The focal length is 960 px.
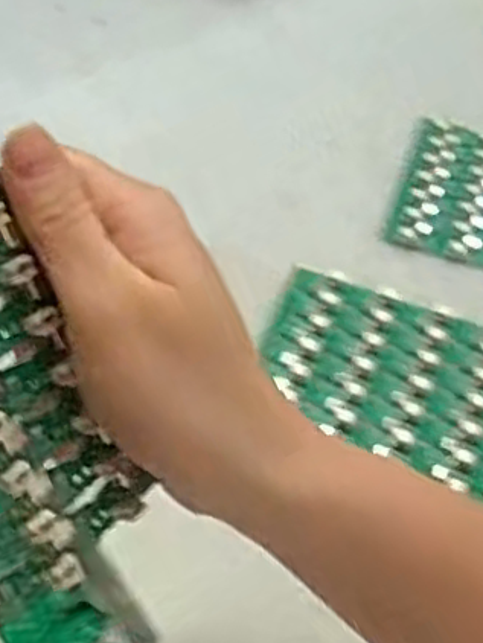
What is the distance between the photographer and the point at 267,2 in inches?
27.09

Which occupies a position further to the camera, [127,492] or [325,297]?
[325,297]

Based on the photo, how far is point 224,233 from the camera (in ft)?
1.79

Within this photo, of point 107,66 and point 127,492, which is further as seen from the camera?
point 107,66

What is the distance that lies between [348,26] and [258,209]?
7.47 inches

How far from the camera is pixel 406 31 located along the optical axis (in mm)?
669

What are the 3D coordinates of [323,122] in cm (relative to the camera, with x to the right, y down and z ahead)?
(5.3, -12.8, 61.2)

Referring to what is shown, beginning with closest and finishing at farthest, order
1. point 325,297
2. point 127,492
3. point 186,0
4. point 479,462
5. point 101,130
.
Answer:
point 127,492
point 479,462
point 325,297
point 101,130
point 186,0

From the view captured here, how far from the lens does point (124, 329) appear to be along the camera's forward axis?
10.39 inches

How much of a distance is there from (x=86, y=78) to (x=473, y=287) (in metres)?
0.28

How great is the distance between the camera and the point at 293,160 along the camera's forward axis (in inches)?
23.16

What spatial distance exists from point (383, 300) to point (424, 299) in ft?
0.08

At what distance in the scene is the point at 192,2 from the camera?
2.229 ft

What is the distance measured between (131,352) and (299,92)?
404 mm

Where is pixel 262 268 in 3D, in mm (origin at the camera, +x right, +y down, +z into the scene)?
(12, -29, 528)

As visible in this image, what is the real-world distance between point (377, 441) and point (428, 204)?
6.63 inches

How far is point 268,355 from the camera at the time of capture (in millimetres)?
492

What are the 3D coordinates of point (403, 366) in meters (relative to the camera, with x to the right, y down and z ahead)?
(0.084, 0.023, 0.496)

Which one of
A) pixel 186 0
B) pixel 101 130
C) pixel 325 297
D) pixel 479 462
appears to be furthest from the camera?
pixel 186 0

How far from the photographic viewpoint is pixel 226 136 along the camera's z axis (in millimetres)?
600

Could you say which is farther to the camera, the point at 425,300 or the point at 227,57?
the point at 227,57

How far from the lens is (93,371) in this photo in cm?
26.9

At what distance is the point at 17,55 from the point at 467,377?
0.36m
